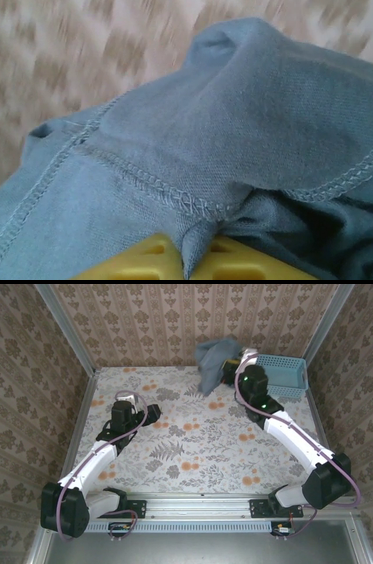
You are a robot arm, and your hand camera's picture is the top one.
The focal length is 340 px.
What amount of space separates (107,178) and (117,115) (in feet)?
0.081

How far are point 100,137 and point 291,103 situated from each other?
0.060 metres

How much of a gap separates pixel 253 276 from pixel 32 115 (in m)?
0.609

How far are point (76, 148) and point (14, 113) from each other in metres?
0.579

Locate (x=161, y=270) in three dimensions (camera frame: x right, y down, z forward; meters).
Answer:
(-0.005, 0.027, 0.072)

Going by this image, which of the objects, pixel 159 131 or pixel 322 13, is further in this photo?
pixel 322 13

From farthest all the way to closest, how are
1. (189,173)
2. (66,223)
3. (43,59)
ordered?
(43,59) > (66,223) > (189,173)

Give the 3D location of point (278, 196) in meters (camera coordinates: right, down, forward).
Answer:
(0.024, 0.015, 0.091)

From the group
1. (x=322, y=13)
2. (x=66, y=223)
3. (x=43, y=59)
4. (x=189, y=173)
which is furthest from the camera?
(x=43, y=59)

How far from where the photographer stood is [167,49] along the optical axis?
1.496 ft

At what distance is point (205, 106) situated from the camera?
9.0 centimetres

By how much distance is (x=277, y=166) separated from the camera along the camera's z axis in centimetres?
8.4

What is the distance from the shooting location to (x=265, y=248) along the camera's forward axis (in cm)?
8.6

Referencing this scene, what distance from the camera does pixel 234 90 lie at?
0.088 metres

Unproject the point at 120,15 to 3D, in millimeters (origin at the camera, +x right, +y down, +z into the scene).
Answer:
(-88, -164, 439)

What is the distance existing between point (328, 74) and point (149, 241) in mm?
63

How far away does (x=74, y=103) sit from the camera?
0.562 metres

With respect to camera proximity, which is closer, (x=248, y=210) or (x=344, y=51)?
(x=248, y=210)

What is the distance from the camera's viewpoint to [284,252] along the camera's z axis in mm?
85

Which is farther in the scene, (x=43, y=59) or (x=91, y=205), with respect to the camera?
(x=43, y=59)

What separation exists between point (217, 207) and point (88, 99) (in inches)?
19.82

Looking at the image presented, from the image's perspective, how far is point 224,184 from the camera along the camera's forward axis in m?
0.080

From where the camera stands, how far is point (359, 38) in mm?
387
